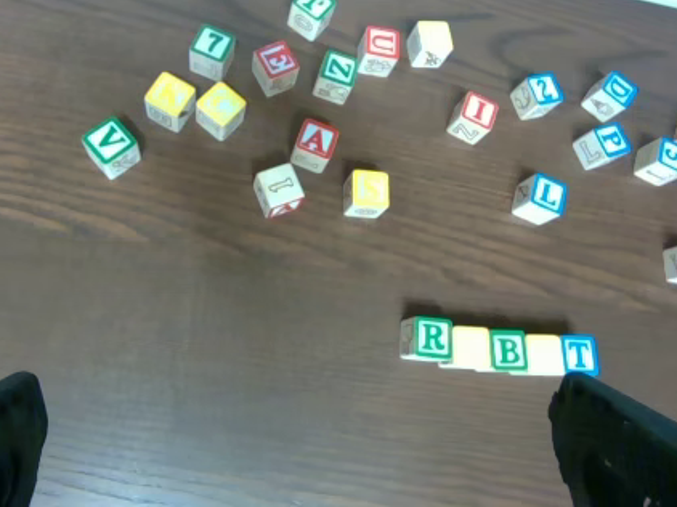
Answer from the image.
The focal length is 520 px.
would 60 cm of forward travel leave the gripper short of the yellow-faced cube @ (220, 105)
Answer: No.
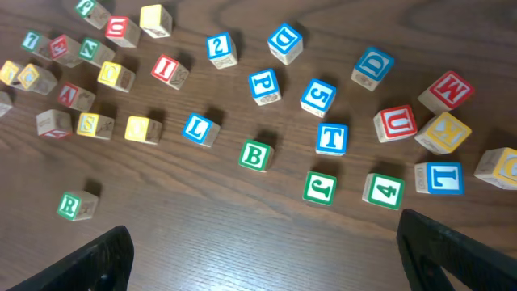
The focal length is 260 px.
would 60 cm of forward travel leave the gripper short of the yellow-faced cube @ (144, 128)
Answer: No.
